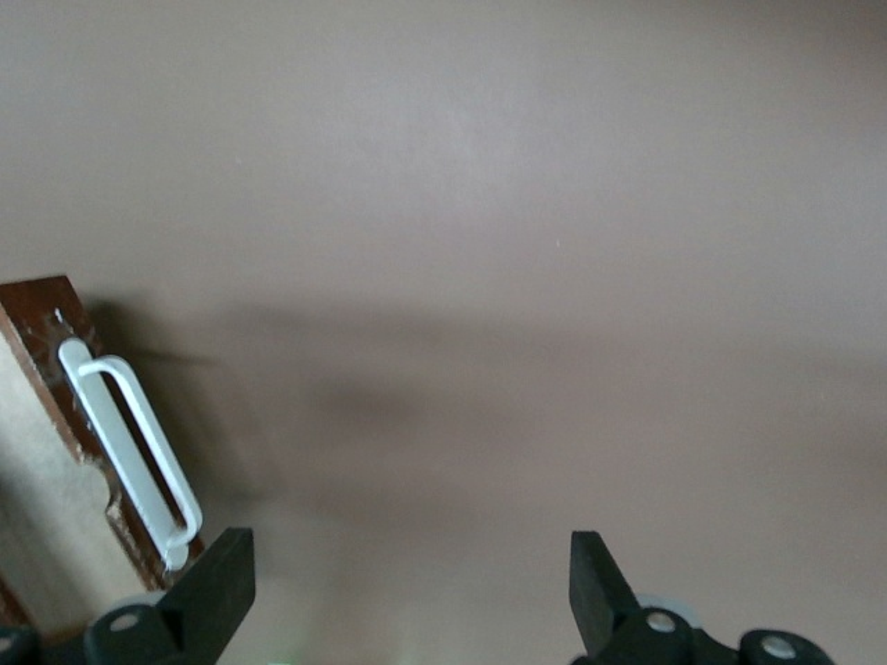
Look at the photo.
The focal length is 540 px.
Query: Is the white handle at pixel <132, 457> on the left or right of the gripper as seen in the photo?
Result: Left!
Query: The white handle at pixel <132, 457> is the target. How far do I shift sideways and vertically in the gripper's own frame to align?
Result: Left: 24.2 cm; down: 8.7 cm.
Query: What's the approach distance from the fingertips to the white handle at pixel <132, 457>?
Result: Approx. 26.0 cm.
